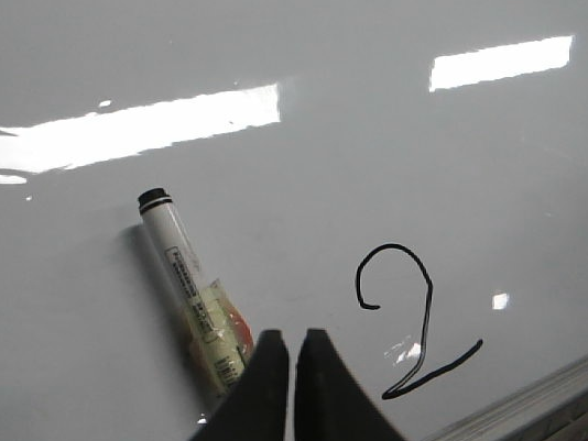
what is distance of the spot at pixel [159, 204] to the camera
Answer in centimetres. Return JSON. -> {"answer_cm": 24.1}
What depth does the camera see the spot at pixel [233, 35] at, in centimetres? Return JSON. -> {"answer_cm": 31.3}
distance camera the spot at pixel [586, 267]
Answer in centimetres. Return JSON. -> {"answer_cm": 38.3}
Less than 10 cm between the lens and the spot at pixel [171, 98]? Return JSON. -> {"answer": false}
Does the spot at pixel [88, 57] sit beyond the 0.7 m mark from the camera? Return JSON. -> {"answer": false}
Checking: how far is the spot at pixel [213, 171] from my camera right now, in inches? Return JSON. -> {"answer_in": 11.1}
